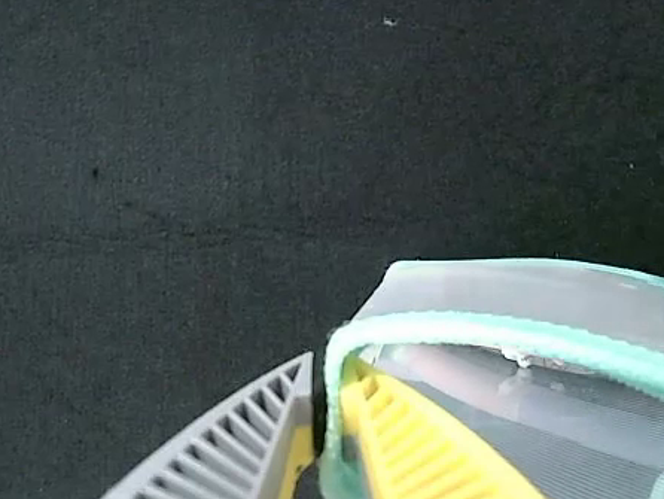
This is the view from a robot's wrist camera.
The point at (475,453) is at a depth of 4 in.
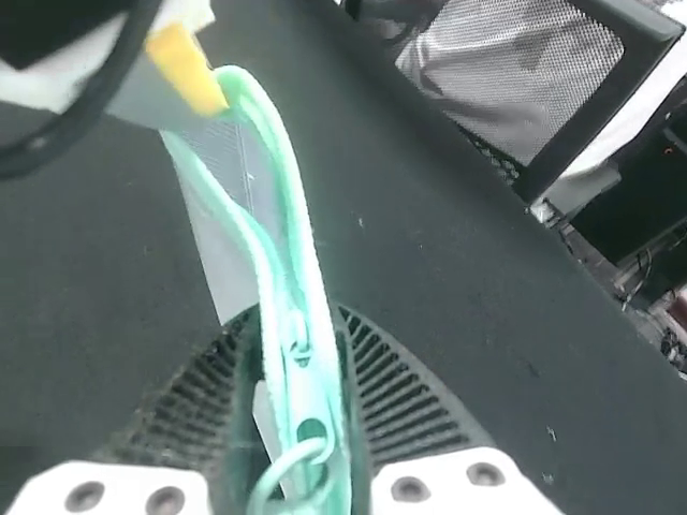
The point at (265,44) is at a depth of 20 in.
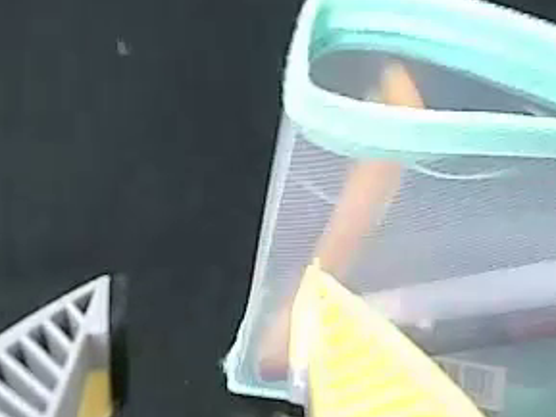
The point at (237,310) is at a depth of 15 in.
